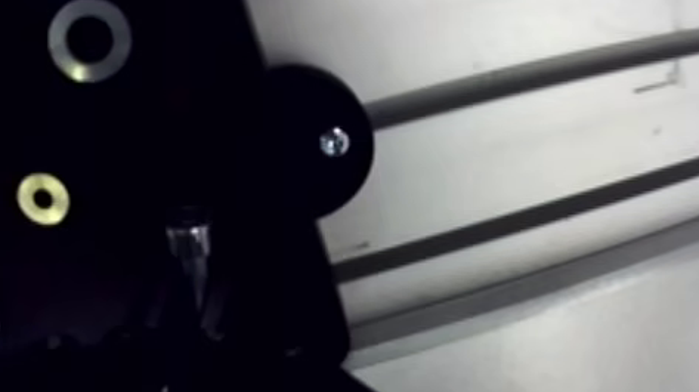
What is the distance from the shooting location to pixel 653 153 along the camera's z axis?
0.183m

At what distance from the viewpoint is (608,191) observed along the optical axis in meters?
0.191

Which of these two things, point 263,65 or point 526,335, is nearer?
point 263,65

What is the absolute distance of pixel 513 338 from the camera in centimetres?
19.8

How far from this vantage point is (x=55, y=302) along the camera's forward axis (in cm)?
16.7

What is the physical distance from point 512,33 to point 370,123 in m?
0.051

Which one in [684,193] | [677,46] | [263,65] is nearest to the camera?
[263,65]

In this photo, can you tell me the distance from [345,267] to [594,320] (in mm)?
101

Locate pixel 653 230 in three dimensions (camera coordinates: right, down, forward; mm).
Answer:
(121, 11, 201)

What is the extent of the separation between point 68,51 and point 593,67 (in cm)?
15.7

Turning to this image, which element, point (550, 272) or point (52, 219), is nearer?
point (52, 219)

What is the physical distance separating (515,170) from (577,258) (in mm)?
49

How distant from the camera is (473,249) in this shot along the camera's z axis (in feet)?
0.629

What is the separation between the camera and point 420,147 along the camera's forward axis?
0.560ft

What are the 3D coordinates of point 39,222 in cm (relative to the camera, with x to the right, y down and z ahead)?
(-9.4, 0.7, 15.4)

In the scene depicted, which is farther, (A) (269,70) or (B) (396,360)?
(B) (396,360)

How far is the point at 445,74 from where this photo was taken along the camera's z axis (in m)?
0.160

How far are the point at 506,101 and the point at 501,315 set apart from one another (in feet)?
0.252

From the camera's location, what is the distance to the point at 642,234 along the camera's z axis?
0.200 meters

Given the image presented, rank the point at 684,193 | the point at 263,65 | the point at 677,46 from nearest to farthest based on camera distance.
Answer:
the point at 263,65 < the point at 677,46 < the point at 684,193

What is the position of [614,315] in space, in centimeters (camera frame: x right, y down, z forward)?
(10.5, 4.5, 20.2)

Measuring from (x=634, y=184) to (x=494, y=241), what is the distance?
0.061 metres

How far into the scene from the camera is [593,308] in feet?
0.652
